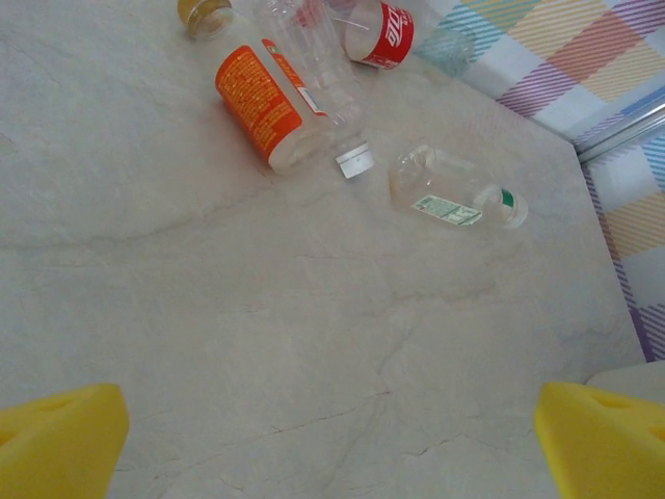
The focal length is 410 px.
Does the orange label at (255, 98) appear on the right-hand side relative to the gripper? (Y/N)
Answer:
N
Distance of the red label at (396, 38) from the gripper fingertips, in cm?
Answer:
Approximately 42.4 cm
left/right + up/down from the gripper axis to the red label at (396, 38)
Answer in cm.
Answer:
Right: 7.3 cm and up: 8.5 cm
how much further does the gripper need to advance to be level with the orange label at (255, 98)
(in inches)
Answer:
Approximately 9.6 in
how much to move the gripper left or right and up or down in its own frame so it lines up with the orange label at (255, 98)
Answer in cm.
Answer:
Left: 5.2 cm and up: 4.3 cm
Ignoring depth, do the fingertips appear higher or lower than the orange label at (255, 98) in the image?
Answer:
Lower
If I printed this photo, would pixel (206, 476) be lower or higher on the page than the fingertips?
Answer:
Lower
